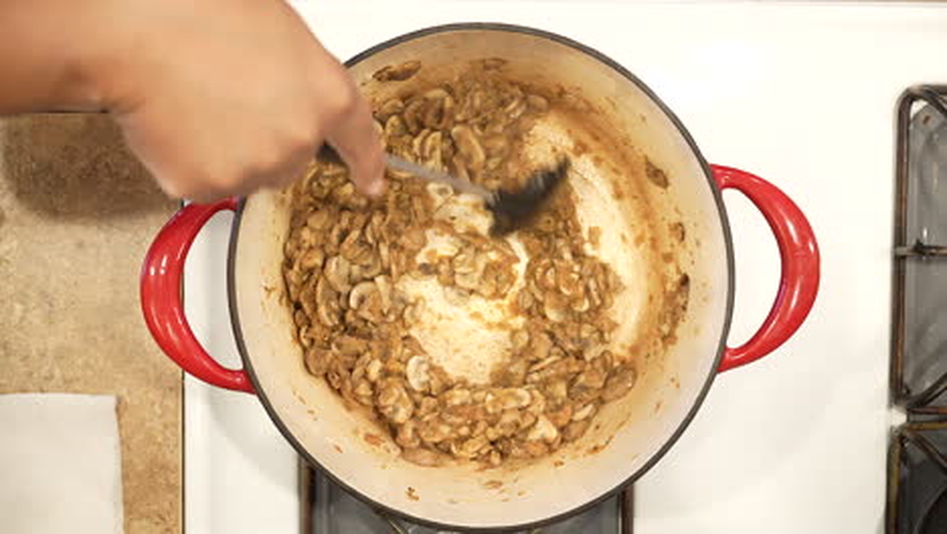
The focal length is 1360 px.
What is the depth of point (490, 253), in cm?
85.7
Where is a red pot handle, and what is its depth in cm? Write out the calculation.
Pixel: (790, 261)
Edges: (771, 185), (780, 344)
Apparent span = √((780 - 771)² + (344 - 185)²) = 159 px
True span ≈ 8.5 cm
Distance from the camera = focal length × true span / apparent span = 1360 × 8.5 / 159 = 72.7 cm
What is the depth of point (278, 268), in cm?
78.9
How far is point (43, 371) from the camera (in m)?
0.845
